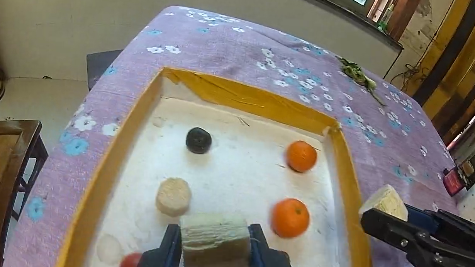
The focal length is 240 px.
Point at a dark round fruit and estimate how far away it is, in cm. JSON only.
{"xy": [199, 141], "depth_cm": 22.8}
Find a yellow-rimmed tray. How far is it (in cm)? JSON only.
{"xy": [346, 149], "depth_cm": 24.2}
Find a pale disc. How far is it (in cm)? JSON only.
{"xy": [173, 195], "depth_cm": 18.8}
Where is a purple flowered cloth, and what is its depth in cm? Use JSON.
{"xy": [393, 131], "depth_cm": 40.3}
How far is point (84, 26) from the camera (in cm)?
104.7
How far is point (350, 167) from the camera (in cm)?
22.8
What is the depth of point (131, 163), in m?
0.21
